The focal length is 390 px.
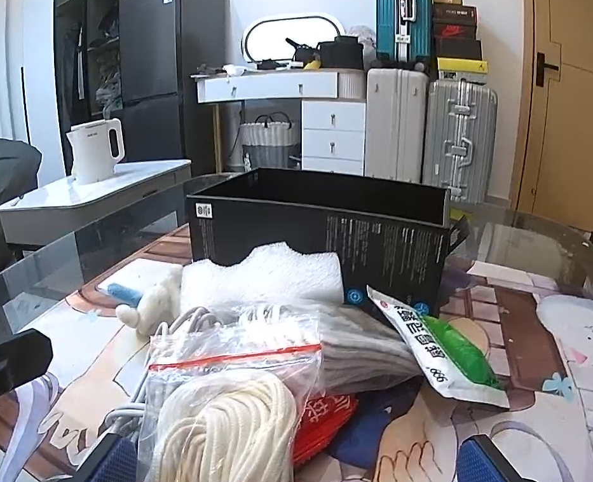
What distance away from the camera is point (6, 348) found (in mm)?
108

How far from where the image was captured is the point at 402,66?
71.80 inches

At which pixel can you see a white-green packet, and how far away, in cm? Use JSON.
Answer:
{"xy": [444, 348], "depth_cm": 18.0}

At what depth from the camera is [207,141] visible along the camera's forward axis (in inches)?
97.26

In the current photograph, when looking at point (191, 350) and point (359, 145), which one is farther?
point (359, 145)

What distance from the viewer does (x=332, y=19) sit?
214.9 centimetres

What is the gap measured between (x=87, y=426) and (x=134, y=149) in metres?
2.640

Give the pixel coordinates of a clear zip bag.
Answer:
[215,475]

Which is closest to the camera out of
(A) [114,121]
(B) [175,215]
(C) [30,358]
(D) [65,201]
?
(C) [30,358]

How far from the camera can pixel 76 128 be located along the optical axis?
48.10 inches

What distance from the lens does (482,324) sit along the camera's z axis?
9.91 inches

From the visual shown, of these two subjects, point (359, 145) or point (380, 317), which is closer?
point (380, 317)

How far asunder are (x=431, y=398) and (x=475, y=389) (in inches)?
1.36

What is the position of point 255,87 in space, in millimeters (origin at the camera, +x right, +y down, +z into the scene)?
(-227, -881, 2087)

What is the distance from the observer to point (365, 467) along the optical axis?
0.144m

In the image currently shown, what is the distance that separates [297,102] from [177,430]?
2.323 m

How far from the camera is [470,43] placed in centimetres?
171.5

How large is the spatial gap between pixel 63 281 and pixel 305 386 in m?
0.301

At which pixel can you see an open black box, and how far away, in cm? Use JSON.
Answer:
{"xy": [330, 234], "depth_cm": 24.0}

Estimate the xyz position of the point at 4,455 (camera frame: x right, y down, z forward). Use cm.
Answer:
(-15.1, 9.7, 13.4)
